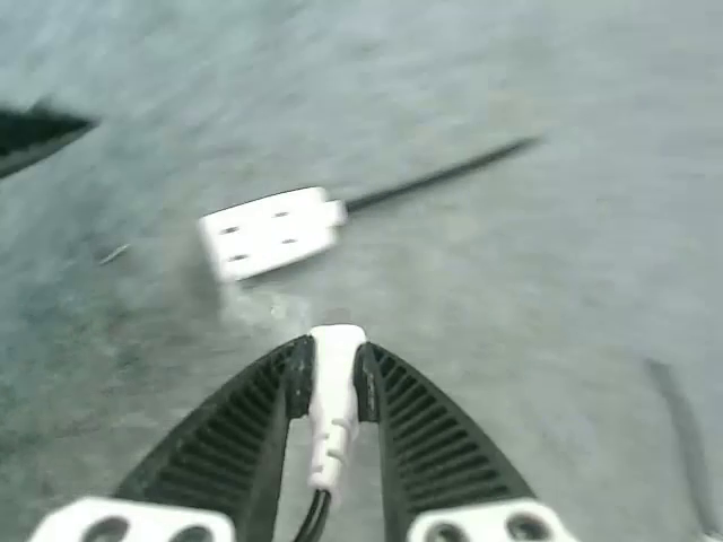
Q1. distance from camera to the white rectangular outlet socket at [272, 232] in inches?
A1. 8.3

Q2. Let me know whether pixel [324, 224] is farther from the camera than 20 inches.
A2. No.

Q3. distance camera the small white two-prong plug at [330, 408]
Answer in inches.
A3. 4.8

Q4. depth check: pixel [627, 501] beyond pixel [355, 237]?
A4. Yes.

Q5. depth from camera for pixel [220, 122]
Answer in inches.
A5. 8.7

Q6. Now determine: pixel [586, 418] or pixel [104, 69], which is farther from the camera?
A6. pixel [586, 418]

